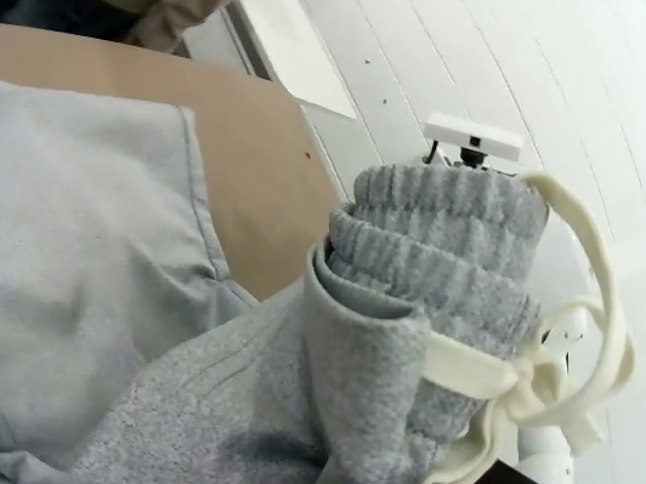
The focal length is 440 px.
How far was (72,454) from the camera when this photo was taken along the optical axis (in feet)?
0.605

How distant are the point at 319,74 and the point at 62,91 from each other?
88.9cm

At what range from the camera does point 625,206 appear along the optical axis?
1554 mm

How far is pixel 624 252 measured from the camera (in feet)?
5.188

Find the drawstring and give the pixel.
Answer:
(549, 376)

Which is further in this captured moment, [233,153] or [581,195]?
[581,195]

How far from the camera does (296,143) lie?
26.73 inches

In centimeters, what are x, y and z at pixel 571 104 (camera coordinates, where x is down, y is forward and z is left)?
(-55.6, 153.0, -101.1)

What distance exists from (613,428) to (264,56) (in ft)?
7.230

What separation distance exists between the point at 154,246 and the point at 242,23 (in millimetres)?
623

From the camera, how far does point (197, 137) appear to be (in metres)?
0.418

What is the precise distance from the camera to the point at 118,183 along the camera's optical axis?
296 millimetres

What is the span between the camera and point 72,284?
230 millimetres

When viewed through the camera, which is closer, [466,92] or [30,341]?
[30,341]

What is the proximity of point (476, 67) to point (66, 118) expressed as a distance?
1.643 metres

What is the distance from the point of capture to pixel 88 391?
21.1 cm

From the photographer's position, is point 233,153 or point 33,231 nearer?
point 33,231

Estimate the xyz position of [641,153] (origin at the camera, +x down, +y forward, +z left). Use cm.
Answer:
(-37.7, 149.3, -135.5)
